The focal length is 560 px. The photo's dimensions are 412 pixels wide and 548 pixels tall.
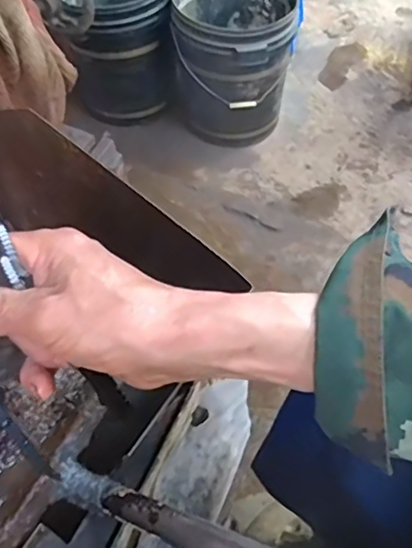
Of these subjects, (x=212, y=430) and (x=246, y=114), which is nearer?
(x=212, y=430)

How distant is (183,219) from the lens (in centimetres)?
167.0

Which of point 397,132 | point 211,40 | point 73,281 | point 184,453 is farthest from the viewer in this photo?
point 397,132

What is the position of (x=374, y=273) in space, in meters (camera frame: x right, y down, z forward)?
(0.087, 0.000, 0.285)

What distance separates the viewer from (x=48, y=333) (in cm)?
27.5

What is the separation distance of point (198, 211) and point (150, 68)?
533 mm

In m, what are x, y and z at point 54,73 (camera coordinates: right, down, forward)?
(-0.181, -0.240, 0.665)

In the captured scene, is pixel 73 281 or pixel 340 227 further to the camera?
pixel 340 227

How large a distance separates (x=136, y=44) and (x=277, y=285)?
82.6 cm

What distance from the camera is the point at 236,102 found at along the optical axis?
163.3cm

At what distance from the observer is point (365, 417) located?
27.4cm

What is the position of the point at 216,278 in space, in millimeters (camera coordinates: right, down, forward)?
(9, 4, 469)

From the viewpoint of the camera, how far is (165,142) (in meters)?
1.961

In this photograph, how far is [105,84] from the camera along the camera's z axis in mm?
1840

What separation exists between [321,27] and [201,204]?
1155 millimetres

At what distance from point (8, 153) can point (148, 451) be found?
0.979 feet

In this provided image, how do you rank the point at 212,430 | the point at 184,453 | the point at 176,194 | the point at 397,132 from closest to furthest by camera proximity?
the point at 184,453 → the point at 212,430 → the point at 176,194 → the point at 397,132

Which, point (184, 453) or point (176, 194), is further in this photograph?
point (176, 194)

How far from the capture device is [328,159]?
1.816 meters

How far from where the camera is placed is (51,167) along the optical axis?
495 mm

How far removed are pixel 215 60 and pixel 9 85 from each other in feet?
3.366

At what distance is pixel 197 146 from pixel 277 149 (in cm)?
28.0

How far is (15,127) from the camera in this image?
19.22 inches
